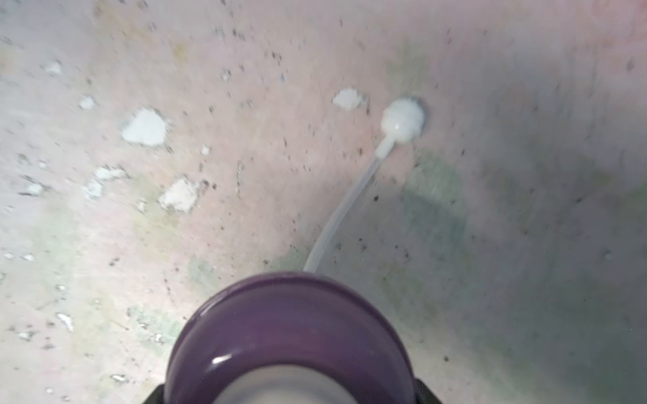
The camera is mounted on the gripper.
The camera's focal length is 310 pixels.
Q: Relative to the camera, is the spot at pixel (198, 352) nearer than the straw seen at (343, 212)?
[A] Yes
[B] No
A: [A] Yes
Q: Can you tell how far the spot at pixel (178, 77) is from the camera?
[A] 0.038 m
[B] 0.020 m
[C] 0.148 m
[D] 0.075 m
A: [C] 0.148 m
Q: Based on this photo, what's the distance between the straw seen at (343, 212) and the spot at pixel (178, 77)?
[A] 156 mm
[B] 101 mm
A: [B] 101 mm
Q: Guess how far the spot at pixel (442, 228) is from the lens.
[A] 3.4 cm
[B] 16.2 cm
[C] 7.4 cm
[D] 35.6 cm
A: [B] 16.2 cm
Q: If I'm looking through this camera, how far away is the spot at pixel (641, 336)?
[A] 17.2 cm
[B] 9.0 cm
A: [A] 17.2 cm
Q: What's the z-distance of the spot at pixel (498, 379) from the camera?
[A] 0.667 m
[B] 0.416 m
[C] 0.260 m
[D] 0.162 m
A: [D] 0.162 m
